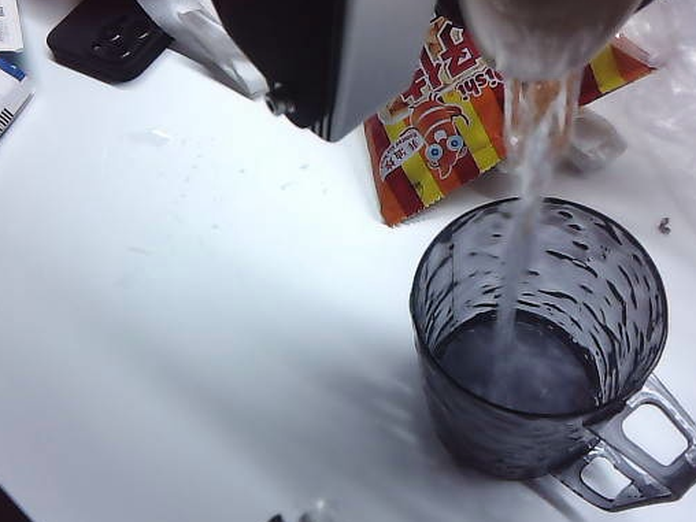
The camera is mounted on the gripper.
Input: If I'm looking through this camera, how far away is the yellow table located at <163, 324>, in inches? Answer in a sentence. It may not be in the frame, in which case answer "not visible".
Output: not visible
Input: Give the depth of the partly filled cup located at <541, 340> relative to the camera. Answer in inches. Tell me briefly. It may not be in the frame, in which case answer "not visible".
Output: Around 10.8 inches.
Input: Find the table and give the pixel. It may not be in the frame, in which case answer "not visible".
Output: <177, 293>
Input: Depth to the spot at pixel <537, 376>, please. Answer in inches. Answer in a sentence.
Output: Its depth is about 10.5 inches.
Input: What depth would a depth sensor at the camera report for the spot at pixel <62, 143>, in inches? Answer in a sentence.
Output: I'd estimate 15.5 inches.
